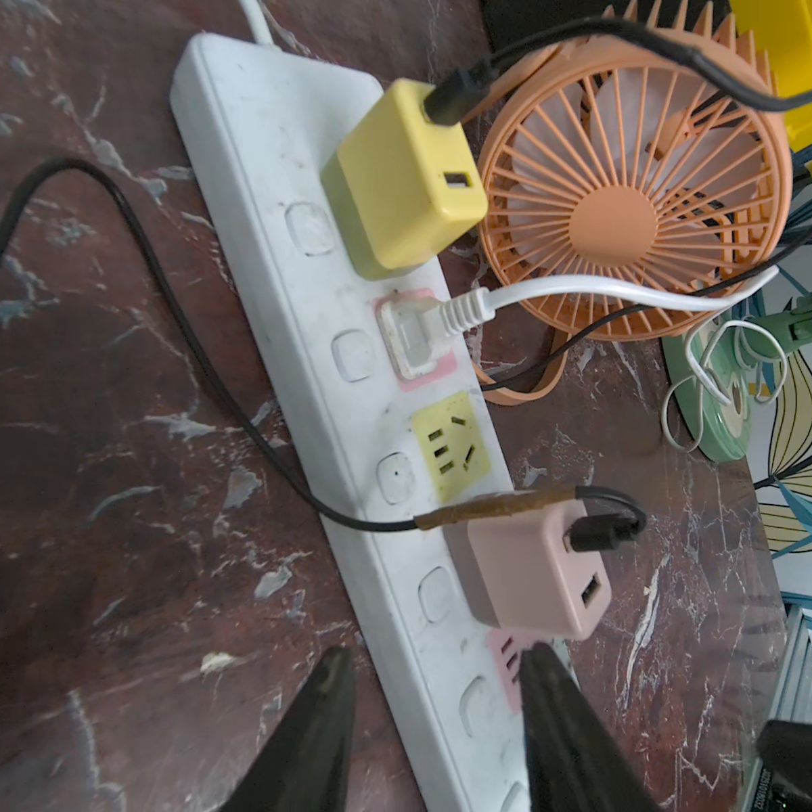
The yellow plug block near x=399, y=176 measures 5 cm across.
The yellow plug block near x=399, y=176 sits 14 cm from the camera.
